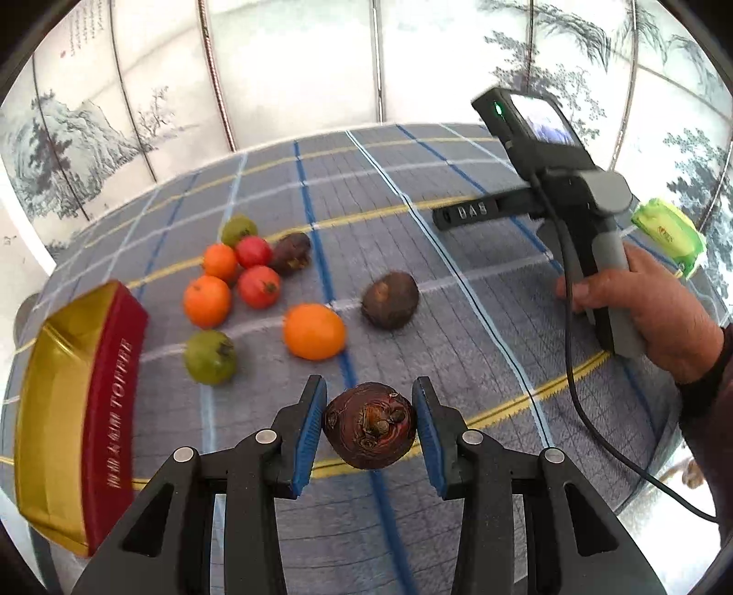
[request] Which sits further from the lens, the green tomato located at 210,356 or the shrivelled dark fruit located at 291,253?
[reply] The shrivelled dark fruit.
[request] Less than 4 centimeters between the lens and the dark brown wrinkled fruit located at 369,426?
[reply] No.
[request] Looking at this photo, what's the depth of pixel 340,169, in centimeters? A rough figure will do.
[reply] 36 centimeters.
